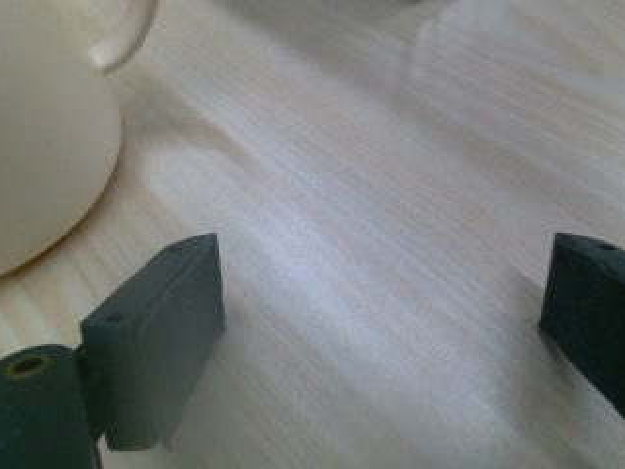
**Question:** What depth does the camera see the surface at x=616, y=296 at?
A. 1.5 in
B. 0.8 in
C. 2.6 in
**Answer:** C. 2.6 in

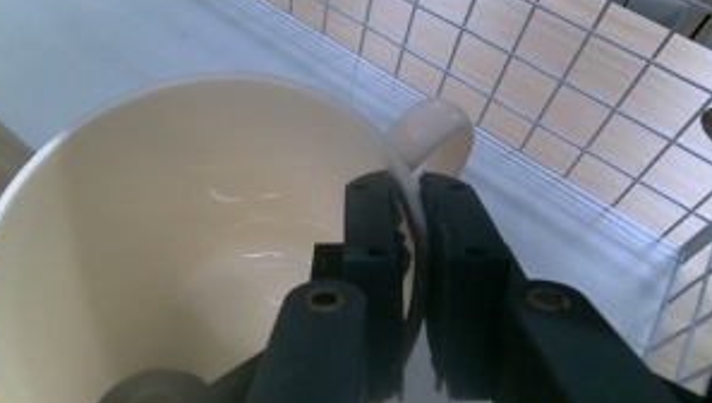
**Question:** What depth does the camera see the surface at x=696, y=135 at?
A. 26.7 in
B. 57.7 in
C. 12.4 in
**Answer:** C. 12.4 in

